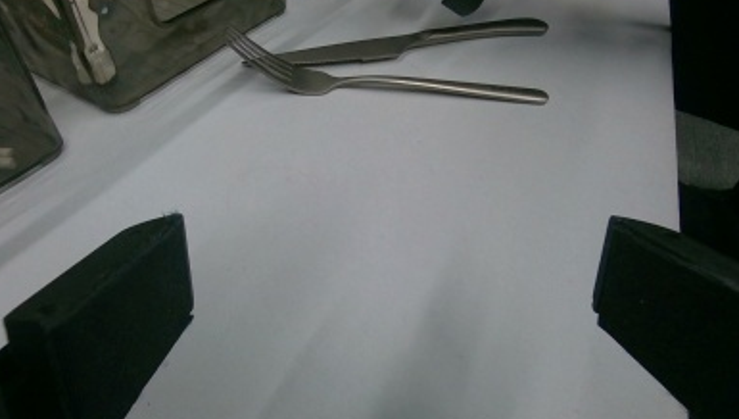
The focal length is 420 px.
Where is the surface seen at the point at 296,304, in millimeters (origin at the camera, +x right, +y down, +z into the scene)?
(-26, 34, 148)

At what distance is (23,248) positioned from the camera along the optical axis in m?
0.146

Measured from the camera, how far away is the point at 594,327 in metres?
0.160

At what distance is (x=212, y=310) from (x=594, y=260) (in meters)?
0.156

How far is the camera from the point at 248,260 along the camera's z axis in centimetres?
15.7

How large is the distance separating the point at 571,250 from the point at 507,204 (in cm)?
3.3

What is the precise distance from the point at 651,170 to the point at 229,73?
0.777 ft

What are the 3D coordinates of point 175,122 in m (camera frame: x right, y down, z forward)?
(-0.095, -0.043, 0.199)

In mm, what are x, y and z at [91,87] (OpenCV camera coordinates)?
(-131, -58, 188)

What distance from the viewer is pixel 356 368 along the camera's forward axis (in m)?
0.137

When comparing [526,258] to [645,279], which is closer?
[645,279]

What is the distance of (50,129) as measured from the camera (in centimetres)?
16.9

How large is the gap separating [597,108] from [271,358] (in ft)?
0.785

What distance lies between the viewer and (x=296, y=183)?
0.185m

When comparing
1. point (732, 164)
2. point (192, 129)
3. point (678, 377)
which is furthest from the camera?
point (732, 164)

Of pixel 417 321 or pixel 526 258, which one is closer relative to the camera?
pixel 417 321

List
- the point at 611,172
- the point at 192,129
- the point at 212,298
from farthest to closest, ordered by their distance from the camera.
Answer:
the point at 611,172 → the point at 192,129 → the point at 212,298

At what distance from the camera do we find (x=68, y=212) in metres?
0.159

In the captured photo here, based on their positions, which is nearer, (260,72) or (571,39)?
(260,72)

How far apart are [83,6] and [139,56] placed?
3.3 centimetres

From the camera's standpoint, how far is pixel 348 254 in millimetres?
165

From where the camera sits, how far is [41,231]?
152 millimetres

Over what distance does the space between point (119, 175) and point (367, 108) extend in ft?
0.411
